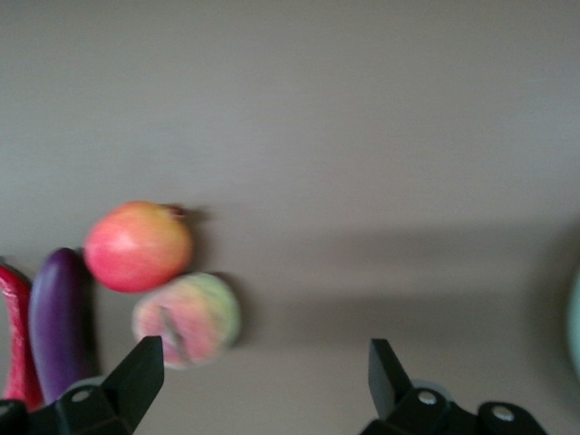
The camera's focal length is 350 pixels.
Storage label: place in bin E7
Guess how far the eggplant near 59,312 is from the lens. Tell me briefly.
Depth: 0.313 m.

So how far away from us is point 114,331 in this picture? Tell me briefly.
That's 0.345 m.

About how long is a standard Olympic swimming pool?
An Olympic swimming pool is 50 metres long.

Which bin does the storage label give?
Bin E7

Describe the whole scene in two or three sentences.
Several pieces of produce sit together on a plain grey surface: a long red item like a chili pepper, a purple eggplant, a red and yellow pomegranate-like fruit, and a pink and green peach-like fruit. Two black gripper fingers reach in from the bottom edge, and a pale bluish-green object is just visible at the right edge. The view is slightly blurry, with soft shadows across the surface.

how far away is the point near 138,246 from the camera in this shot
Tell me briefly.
That's 0.263 m.

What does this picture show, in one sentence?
It shows a robot gripper's view of colourful fruits and vegetables grouped on the left of a plain grey surface.

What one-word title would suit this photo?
Produce

